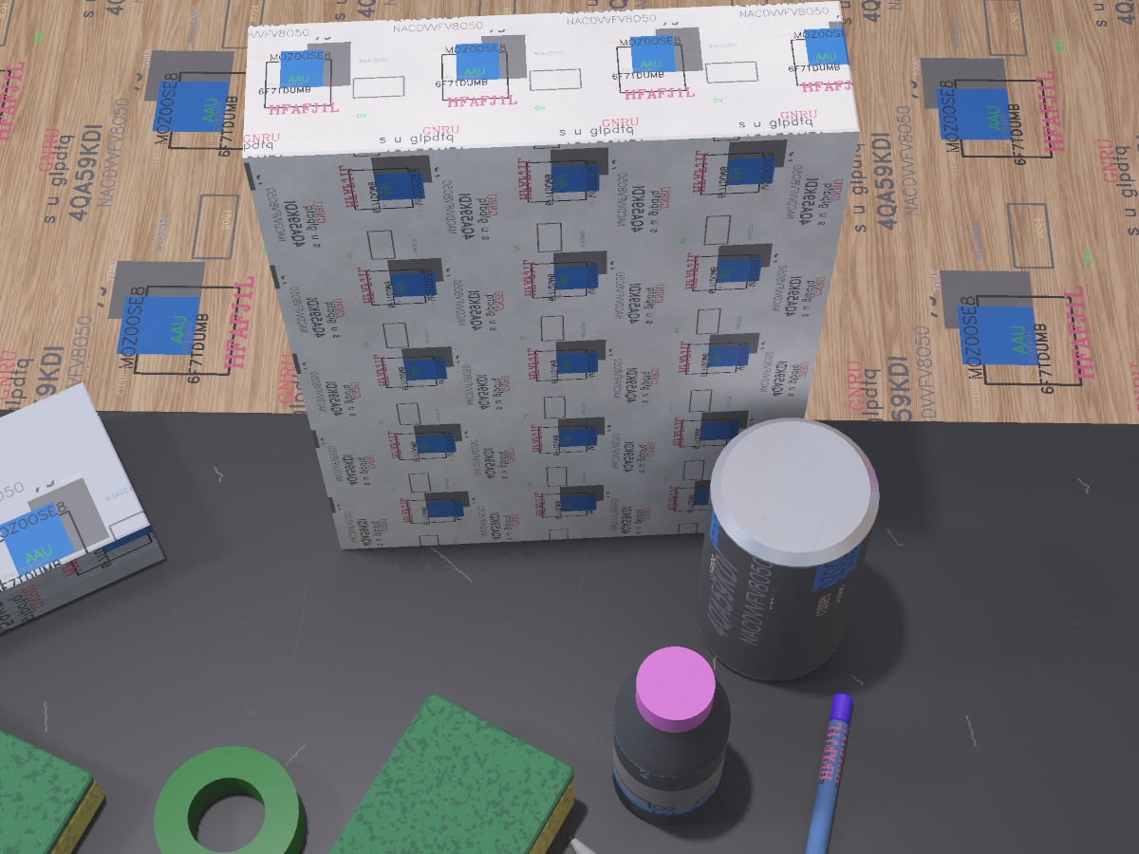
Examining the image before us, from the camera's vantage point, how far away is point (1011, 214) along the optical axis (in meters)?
1.974

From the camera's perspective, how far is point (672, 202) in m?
0.657

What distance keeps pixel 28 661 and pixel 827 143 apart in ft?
1.428

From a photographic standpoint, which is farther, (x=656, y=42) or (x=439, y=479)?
(x=439, y=479)

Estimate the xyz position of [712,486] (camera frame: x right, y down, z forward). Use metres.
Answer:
(0.056, 0.023, 0.755)

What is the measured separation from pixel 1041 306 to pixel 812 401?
10.15 inches

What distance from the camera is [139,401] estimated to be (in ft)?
6.143

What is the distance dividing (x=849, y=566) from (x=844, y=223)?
1253mm

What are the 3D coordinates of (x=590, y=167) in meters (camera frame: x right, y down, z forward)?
(0.007, -0.086, 0.638)

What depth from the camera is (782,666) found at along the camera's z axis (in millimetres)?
824

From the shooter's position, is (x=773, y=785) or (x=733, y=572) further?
(x=773, y=785)

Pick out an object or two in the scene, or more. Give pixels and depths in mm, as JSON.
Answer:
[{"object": "bottle", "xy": [670, 737], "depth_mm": 739}, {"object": "can", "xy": [784, 546], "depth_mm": 738}]

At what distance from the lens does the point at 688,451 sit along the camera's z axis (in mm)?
809

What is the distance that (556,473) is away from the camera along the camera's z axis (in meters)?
0.821

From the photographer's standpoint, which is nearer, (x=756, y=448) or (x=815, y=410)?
(x=756, y=448)

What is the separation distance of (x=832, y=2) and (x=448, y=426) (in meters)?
0.237

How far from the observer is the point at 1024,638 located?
85.0 cm

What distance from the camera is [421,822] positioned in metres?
0.771
